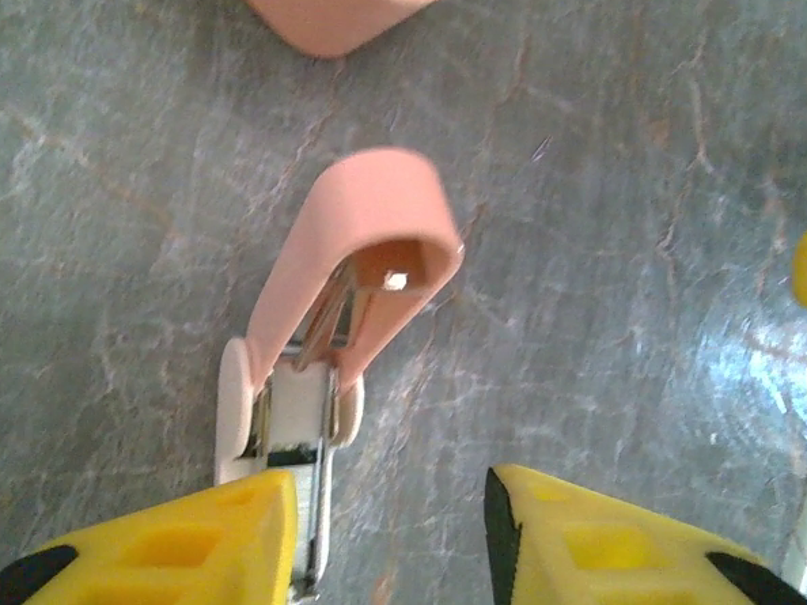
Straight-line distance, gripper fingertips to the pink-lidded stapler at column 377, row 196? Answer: 5.2 cm
